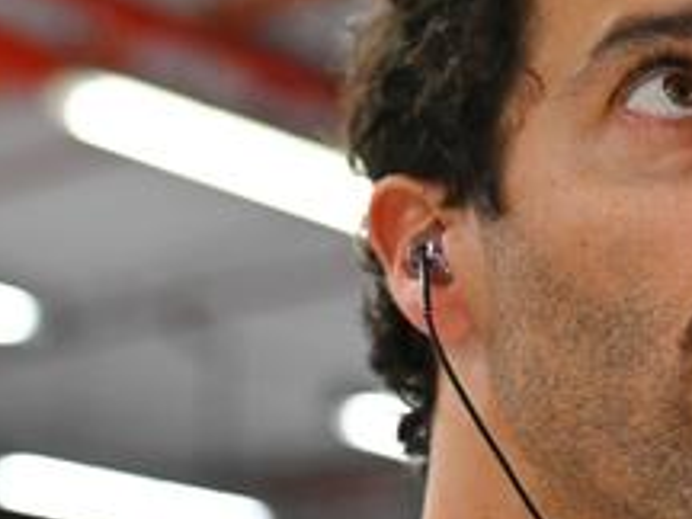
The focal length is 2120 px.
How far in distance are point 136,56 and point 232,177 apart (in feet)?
6.61

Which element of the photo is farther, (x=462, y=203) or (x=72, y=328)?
(x=72, y=328)

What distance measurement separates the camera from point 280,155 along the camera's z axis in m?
5.23

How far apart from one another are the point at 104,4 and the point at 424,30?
18.1ft

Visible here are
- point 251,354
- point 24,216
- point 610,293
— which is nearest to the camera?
point 610,293

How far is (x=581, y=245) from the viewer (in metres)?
1.19

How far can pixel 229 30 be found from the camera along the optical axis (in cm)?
724

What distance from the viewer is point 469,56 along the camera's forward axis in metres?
1.34

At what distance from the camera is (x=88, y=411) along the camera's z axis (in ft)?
44.4

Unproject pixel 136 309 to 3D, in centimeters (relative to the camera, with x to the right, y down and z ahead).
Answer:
(-108, 26, 1118)

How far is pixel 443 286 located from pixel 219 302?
9795 millimetres

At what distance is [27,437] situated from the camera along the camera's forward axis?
14.4 meters

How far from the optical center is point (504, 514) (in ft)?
4.07

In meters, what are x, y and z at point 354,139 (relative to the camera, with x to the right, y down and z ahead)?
(0.01, -0.09, 1.53)

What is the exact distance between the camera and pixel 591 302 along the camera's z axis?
3.85 ft

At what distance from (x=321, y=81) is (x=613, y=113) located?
20.9 ft

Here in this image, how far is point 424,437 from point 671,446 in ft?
1.10

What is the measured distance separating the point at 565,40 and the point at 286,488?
13.6 m

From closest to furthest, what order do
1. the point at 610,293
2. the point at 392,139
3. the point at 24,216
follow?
the point at 610,293 → the point at 392,139 → the point at 24,216

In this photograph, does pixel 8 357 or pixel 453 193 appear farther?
pixel 8 357

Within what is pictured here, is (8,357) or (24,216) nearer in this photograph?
(24,216)

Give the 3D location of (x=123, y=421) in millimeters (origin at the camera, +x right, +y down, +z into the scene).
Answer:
(-1405, 1031, 13708)

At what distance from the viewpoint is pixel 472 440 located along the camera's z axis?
50.4 inches
